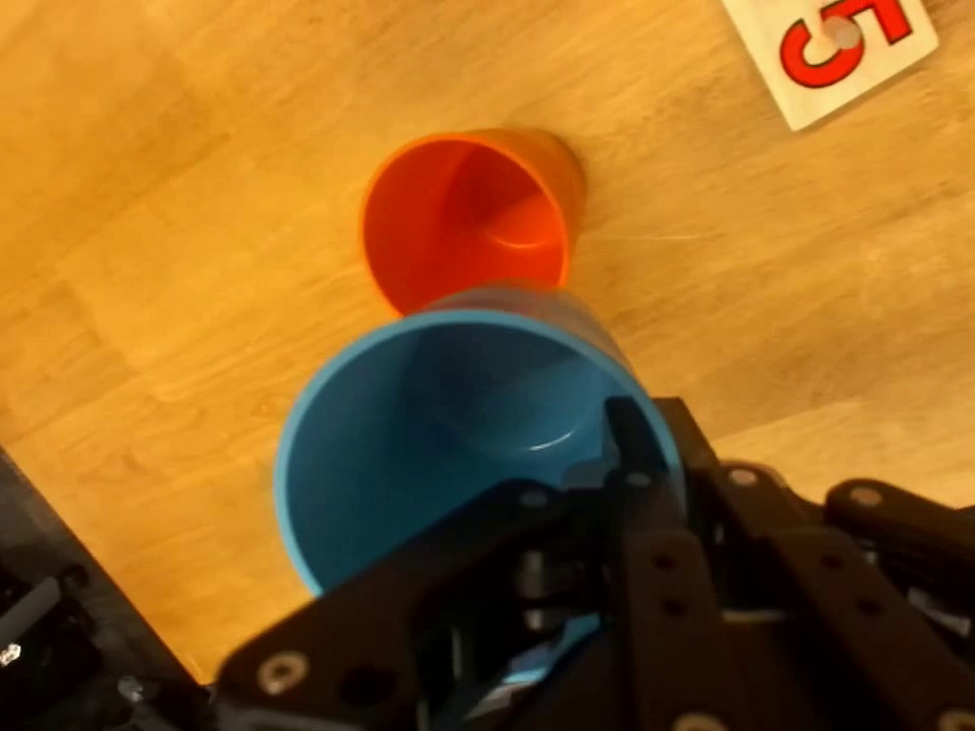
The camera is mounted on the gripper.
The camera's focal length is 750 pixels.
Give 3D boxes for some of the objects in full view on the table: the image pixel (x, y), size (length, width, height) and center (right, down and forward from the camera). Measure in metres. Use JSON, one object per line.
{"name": "orange plastic cup", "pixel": [443, 215], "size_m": [0.077, 0.072, 0.084], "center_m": [0.001, -0.061, 0.294]}

